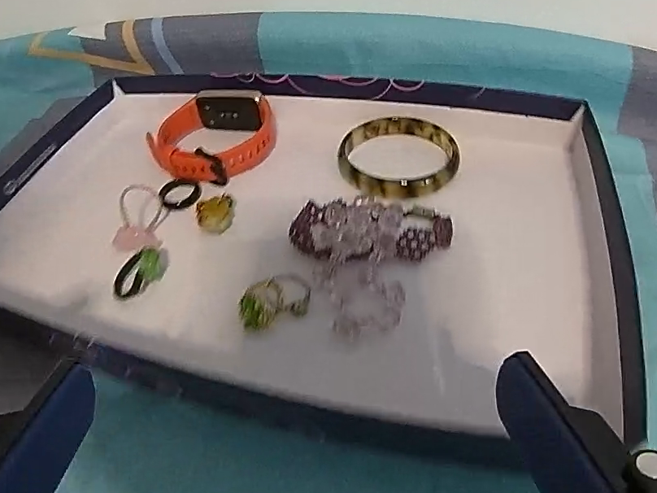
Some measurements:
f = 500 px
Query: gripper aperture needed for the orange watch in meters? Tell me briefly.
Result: My estimate is 0.067 m.
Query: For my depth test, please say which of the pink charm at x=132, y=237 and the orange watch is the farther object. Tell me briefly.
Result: The farther one is the orange watch.
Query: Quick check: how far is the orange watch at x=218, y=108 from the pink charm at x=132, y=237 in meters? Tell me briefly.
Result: Looks like 0.096 m.
